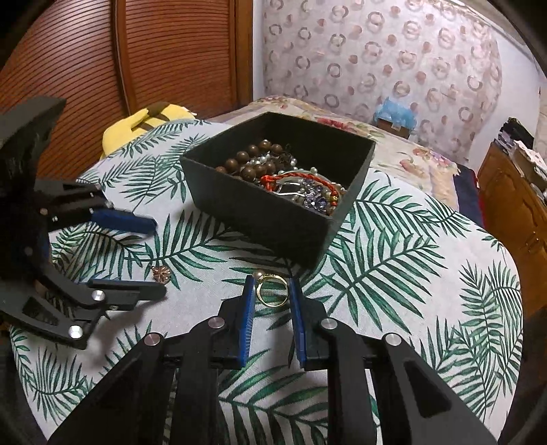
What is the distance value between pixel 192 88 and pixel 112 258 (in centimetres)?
108.0

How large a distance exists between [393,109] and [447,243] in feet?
6.05

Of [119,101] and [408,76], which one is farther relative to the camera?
[408,76]

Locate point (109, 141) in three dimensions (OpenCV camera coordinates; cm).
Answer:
(-48.8, -26.6, 44.5)

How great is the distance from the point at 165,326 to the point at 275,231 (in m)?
0.10

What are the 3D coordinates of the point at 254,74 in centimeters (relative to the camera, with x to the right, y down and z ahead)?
(-19.6, -165.7, 177.8)

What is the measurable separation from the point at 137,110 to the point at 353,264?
1.00 metres

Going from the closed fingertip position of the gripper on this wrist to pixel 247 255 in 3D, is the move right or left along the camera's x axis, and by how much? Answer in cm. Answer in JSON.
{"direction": "left", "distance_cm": 2.1}

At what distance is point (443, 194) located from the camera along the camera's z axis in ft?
2.25

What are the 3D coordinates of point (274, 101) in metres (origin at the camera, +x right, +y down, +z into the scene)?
(0.006, -0.839, 1.183)

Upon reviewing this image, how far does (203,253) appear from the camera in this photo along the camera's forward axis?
0.525 feet

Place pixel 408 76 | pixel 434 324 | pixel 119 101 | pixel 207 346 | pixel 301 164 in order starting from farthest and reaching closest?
pixel 408 76
pixel 119 101
pixel 301 164
pixel 434 324
pixel 207 346

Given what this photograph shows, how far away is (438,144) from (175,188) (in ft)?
6.80

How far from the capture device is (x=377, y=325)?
121 millimetres

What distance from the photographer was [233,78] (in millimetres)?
1049

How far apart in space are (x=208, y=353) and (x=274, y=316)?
73 millimetres

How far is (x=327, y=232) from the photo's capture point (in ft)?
0.37

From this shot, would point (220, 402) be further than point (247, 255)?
No

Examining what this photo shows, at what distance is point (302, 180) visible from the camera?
6.77 inches

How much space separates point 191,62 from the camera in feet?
2.48

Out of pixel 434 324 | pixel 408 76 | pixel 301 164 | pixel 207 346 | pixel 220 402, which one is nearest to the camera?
pixel 207 346

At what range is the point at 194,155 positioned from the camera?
0.532 feet

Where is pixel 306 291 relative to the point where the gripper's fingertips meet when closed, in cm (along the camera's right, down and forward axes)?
(2.2, 0.5, 1.1)

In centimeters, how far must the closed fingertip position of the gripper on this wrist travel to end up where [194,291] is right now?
5.8

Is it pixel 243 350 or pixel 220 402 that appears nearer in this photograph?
pixel 243 350

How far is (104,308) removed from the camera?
90 millimetres

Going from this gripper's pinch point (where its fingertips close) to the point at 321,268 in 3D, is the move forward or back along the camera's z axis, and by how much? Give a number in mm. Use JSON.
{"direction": "forward", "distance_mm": 23}
